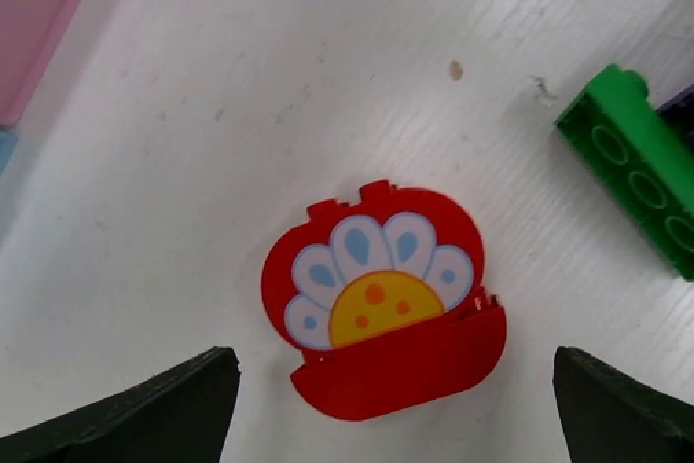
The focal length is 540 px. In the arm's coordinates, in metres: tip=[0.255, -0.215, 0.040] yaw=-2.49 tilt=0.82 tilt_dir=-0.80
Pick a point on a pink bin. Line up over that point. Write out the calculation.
Pink bin: pixel (21, 3)
Spot straight below the gripper: (391, 358)
Error right in the picture ≈ -0.104 m
Error up in the picture ≈ 0.101 m
Picture right, in the arm's axes = (cos(yaw), sin(yaw)) = (cos(-2.49), sin(-2.49)) = (-0.795, -0.606)
Picture up, in the arm's axes = (-sin(yaw), cos(yaw)) = (0.606, -0.795)
Move = error right × picture right + error up × picture up = -0.104 × (-0.795, -0.606) + 0.101 × (0.606, -0.795) = (0.144, -0.017) m
New position = tip + move = (0.255, -0.215) + (0.144, -0.017) = (0.399, -0.232) m
Length of the move = √(0.144² + (-0.017)²) = 0.145 m
Already lined up (within 0.02 m)? 0.145 ≥ 0.02, so no
